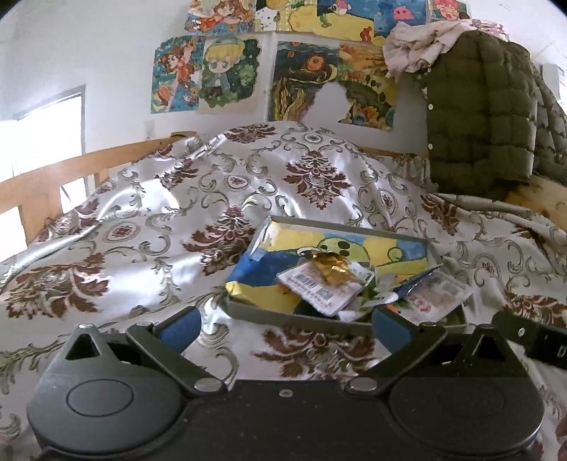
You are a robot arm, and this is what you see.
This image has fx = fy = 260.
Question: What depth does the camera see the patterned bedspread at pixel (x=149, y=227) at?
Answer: 0.466 m.

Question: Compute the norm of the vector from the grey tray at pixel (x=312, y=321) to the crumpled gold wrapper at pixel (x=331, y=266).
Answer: 0.097 m.

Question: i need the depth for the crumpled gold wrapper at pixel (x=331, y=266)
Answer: 0.397 m.

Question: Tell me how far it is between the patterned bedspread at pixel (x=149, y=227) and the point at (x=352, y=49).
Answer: 1.036 m.

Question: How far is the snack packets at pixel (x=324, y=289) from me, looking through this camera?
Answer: 0.363 m.

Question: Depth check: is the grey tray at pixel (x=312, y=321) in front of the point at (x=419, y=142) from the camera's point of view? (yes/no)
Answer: Yes.

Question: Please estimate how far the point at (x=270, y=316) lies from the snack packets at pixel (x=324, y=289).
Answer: 0.084 m.

